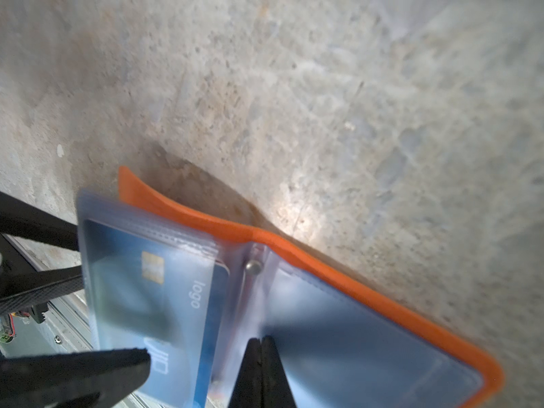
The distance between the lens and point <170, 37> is 8.0 cm.
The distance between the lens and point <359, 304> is 7.3 cm.
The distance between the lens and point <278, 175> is 7.6 cm.
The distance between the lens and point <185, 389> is 11.4 cm.
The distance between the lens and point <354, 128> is 6.3 cm.
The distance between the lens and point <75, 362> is 6.4 cm.
